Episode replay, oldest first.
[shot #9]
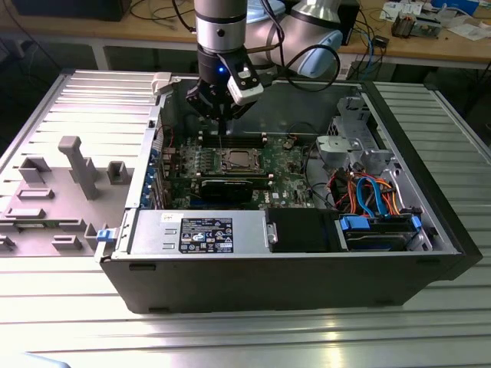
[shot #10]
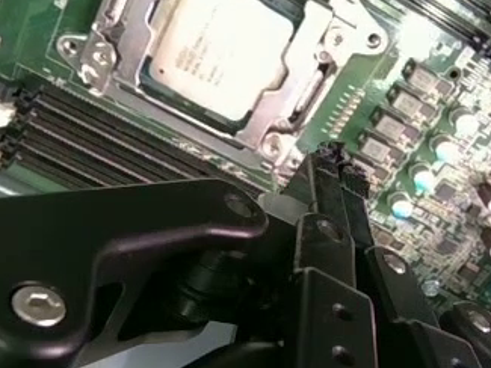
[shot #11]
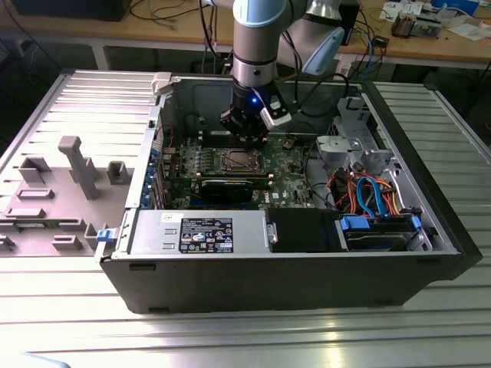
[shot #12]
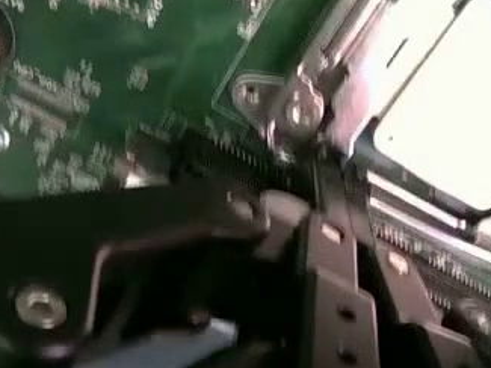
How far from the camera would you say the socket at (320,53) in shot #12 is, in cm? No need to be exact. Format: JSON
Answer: {"value_cm": 14}
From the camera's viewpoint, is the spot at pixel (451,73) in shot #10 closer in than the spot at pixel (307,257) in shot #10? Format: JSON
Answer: {"value": false}
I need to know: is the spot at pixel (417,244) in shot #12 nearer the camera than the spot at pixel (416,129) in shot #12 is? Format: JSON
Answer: {"value": false}
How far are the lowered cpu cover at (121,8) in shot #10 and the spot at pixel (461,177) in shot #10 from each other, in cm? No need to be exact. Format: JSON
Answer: {"value_cm": 14}
